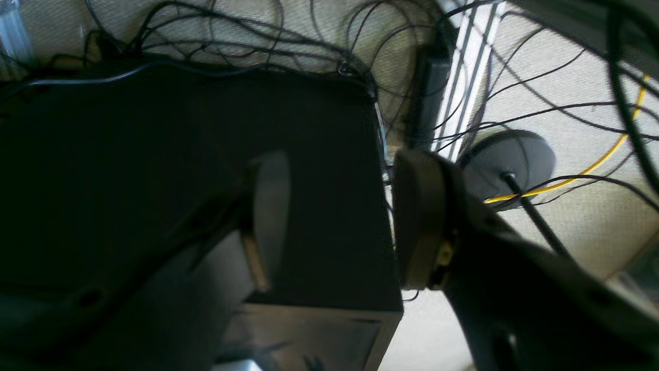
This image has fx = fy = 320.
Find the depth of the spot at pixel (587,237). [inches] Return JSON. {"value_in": 36.4}
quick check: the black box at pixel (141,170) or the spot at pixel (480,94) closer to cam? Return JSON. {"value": "black box at pixel (141,170)"}
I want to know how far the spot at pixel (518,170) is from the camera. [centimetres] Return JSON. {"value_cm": 74.4}
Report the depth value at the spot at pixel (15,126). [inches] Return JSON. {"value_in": 16.1}
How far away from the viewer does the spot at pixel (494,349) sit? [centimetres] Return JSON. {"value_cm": 7.2}
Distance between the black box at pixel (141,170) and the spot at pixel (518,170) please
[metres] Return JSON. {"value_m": 0.758}
